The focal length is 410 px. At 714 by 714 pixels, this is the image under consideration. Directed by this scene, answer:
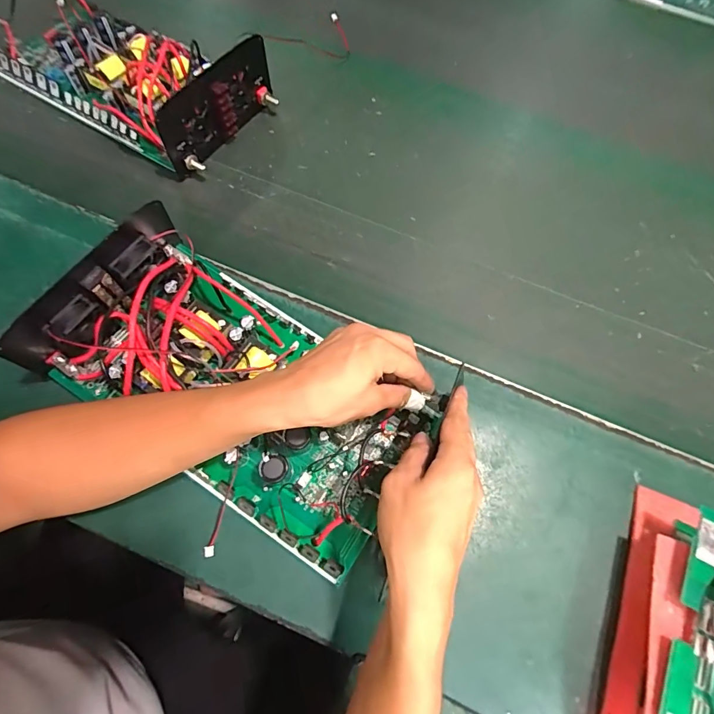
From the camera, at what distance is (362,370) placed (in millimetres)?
310

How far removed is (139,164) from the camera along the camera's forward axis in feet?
1.730

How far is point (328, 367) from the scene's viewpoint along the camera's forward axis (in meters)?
0.308

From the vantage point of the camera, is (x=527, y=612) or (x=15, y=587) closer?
(x=527, y=612)

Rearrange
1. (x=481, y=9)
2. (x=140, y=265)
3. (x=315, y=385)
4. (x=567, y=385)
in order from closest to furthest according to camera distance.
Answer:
(x=315, y=385) → (x=140, y=265) → (x=567, y=385) → (x=481, y=9)

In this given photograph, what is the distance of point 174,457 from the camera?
31.7 cm

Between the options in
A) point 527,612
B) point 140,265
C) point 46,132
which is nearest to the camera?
point 527,612

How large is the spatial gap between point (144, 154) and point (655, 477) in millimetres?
689

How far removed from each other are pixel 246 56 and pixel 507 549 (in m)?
0.628

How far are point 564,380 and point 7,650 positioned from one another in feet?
1.813

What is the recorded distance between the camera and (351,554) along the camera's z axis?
1.207 feet

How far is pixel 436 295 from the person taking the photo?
48.7 cm

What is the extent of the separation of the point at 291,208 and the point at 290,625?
447 mm

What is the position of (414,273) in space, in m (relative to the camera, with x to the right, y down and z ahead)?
(0.069, -0.100, 0.494)

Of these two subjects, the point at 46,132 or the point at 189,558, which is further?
the point at 46,132

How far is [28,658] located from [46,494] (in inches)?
5.52

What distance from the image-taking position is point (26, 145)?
1.766 feet

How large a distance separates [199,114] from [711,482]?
684mm

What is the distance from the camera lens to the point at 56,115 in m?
0.546

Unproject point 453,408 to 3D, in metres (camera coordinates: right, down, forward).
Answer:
(0.075, 0.040, 0.322)

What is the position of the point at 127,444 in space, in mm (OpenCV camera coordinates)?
(-174, 66, 316)

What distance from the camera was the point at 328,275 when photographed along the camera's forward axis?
485 mm

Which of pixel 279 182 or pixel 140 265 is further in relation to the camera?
pixel 279 182
